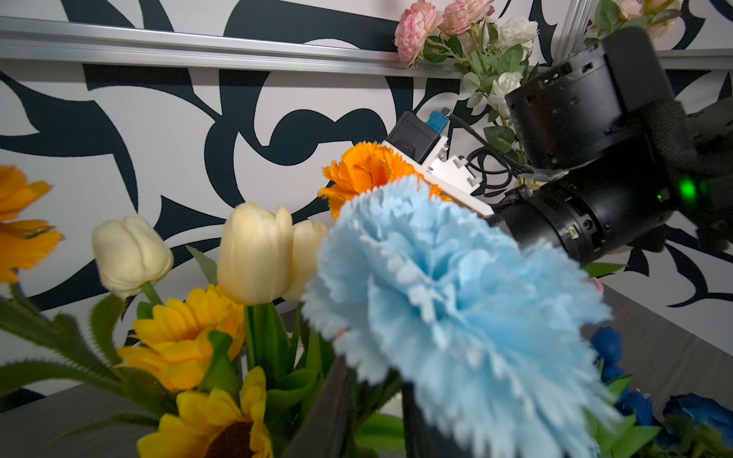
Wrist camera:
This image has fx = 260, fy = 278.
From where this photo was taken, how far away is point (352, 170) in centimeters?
Approx. 13.4 cm.

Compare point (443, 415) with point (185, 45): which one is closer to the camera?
Point (443, 415).

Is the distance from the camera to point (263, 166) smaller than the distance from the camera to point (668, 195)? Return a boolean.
False

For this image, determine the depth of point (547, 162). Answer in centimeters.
Approx. 16.5 cm.

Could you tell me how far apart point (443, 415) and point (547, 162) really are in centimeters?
Approx. 16.8 cm.

